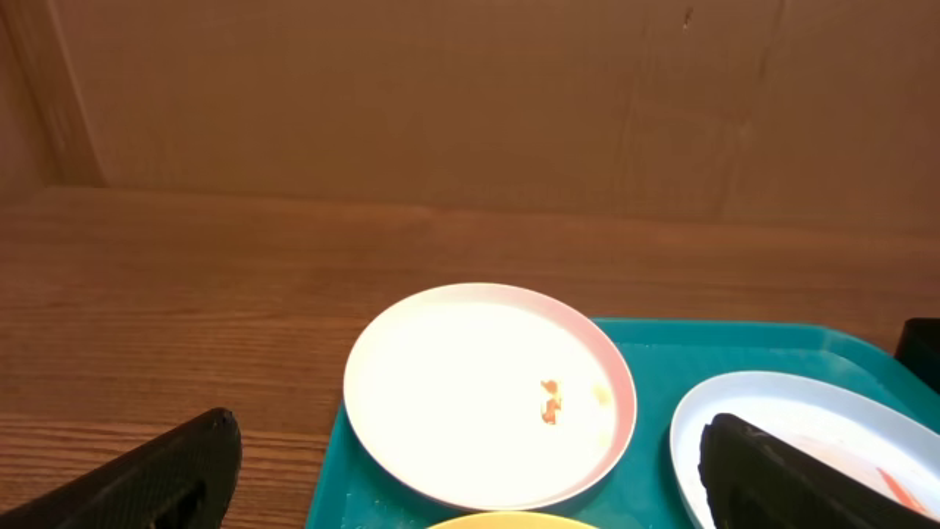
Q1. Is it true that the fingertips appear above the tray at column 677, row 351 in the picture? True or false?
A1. false

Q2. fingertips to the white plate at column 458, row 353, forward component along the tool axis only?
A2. 0.217 m

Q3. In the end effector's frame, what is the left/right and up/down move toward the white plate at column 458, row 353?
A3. 0.010 m left; 0.140 m down

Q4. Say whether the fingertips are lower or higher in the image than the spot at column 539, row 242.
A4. lower

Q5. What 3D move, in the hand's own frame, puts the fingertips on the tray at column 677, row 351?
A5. 0.167 m right; 0.160 m down; 0.245 m forward

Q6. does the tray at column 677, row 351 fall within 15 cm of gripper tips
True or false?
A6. false

